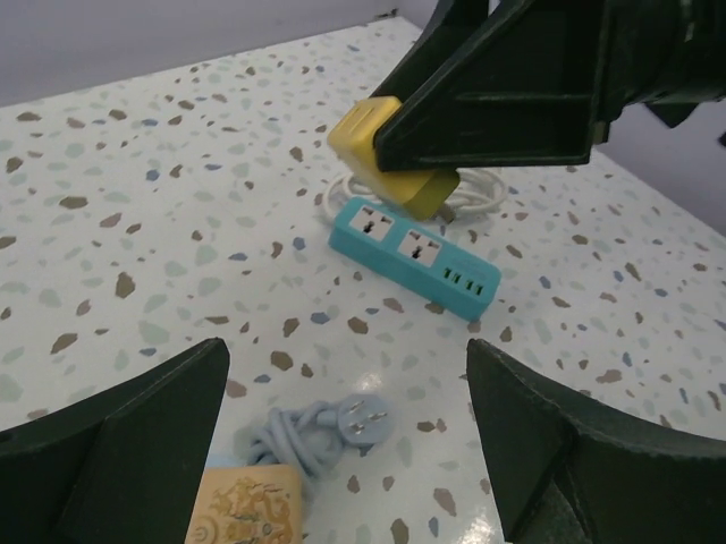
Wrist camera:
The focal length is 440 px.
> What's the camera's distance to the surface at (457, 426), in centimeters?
34.0 centimeters
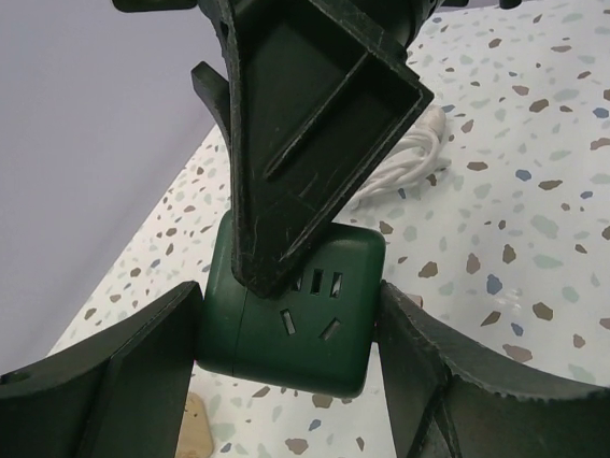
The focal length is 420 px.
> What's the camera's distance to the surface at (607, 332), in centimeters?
29.6 centimeters
